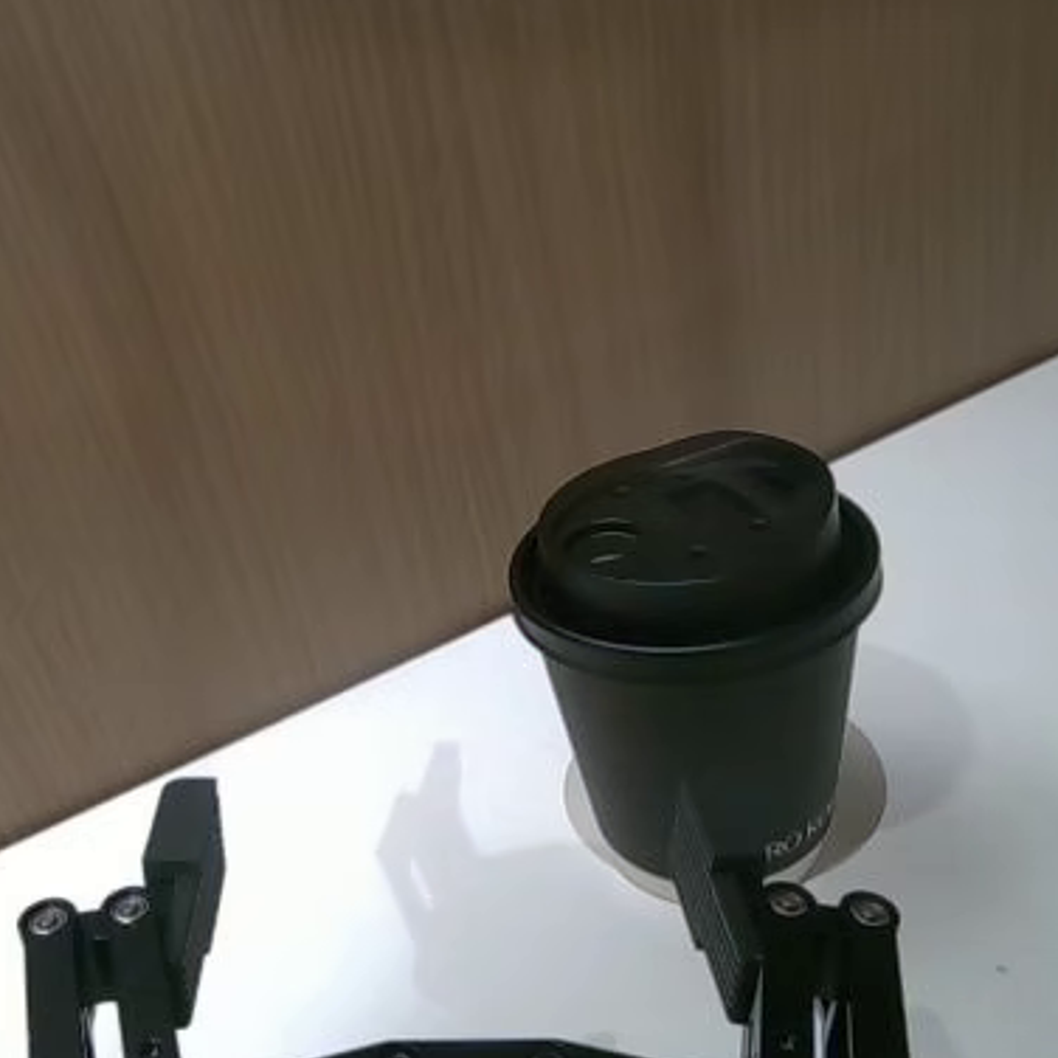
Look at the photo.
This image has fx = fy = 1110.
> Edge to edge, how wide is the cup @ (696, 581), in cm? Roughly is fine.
About 8cm.
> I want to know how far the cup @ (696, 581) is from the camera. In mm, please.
About 244mm.
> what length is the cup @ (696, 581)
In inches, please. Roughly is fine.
About 4in.
